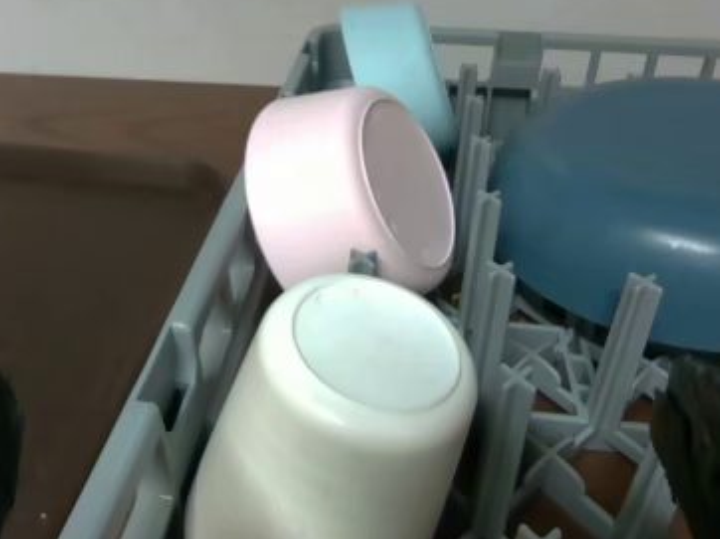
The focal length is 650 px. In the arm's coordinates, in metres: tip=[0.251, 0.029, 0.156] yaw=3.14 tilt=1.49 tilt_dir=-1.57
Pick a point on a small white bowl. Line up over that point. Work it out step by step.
Small white bowl: pixel (345, 172)
Where the gripper would land: below the image
Offset right in the image ≈ 0.005 m
Offset up in the image ≈ 0.171 m
Image right, in the arm's axes = (cos(yaw), sin(yaw)) = (cos(3.14), sin(3.14)) = (-1.000, 0.002)
Image up, in the arm's axes = (-sin(yaw), cos(yaw)) = (-0.002, -1.000)
Move = offset right × image right + offset up × image up = 0.005 × (-1.000, 0.002) + 0.171 × (-0.002, -1.000) = (-0.005, -0.171) m
Goal = tip + move = (0.251, 0.029) + (-0.005, -0.171) = (0.246, -0.142) m
Length of the move = √((-0.005)² + (-0.171)²) = 0.171 m
Lined up before moving (within 0.02 m)? 0.171 ≥ 0.02, so no
